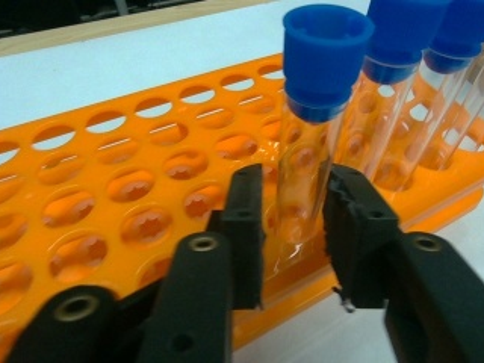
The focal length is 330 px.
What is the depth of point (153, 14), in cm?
40.3
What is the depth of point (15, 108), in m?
0.240
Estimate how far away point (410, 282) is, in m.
0.063
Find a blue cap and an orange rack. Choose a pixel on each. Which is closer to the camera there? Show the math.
Blue cap: at (327, 29), depth ≈ 5.8 cm
Orange rack: at (80, 189), depth ≈ 12.5 cm
Compare the depths: 5.8 < 12.5
Closer to the camera: blue cap
